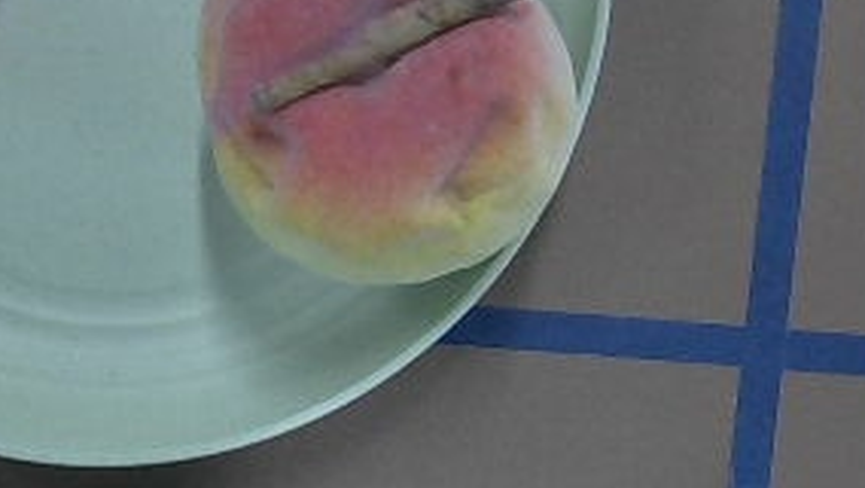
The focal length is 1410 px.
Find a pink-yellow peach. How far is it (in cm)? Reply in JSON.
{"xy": [385, 154], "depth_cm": 26.8}
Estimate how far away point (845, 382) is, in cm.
34.4
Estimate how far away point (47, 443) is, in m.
0.323
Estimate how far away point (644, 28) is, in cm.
34.0
